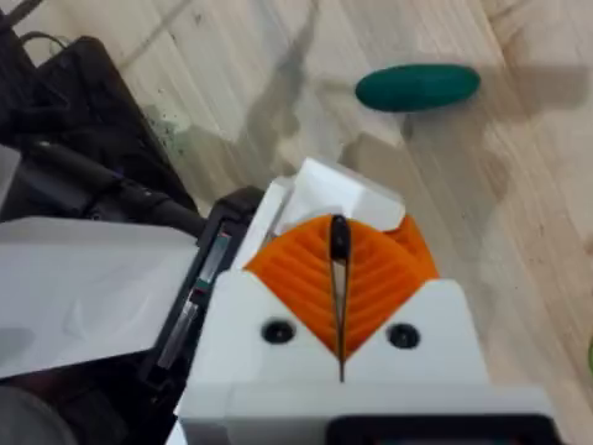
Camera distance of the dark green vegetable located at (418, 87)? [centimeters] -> 33.1 cm
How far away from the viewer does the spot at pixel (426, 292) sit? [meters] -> 0.127 m
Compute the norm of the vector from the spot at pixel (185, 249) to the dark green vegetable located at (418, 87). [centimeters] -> 22.0 cm
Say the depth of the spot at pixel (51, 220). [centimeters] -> 16.4 cm
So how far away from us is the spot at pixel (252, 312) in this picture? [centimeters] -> 12.4 cm
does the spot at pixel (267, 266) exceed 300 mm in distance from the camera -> no
